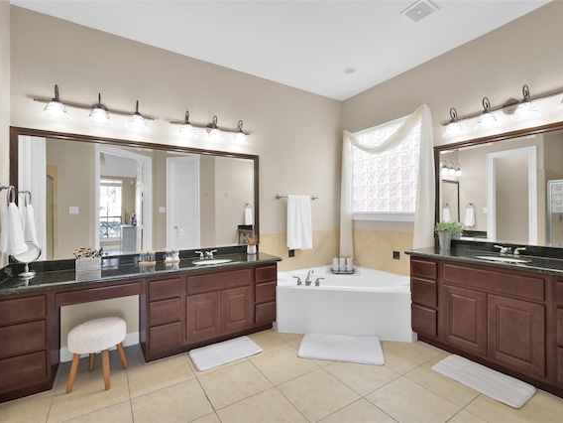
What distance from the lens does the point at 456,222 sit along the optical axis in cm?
295

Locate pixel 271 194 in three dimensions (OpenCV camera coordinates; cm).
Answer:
(-12, -22, 372)

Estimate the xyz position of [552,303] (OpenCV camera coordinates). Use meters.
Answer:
(1.86, 0.63, 1.92)

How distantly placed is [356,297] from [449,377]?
38.8 inches

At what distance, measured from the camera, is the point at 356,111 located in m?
4.10

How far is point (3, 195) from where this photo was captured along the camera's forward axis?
2322 millimetres

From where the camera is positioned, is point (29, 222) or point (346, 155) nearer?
point (29, 222)

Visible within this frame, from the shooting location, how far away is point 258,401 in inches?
79.4

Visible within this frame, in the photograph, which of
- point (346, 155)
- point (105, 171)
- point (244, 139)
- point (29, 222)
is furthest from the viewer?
point (346, 155)

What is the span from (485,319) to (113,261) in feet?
10.8

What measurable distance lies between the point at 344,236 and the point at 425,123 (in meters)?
1.75

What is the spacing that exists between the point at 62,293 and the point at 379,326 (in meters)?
2.70

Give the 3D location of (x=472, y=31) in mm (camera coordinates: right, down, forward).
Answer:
(1798, -1691, 2672)

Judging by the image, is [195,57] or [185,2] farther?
[195,57]

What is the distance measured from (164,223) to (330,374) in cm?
211

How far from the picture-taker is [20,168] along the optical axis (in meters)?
2.47

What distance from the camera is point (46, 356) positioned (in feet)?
7.06

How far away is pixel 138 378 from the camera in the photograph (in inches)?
92.2

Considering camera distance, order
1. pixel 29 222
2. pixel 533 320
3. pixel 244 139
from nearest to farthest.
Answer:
pixel 533 320 < pixel 29 222 < pixel 244 139

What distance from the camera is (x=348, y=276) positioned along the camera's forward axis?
361cm

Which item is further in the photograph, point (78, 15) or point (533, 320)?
point (78, 15)

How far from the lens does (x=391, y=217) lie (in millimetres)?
3608

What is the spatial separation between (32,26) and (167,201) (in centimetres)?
176
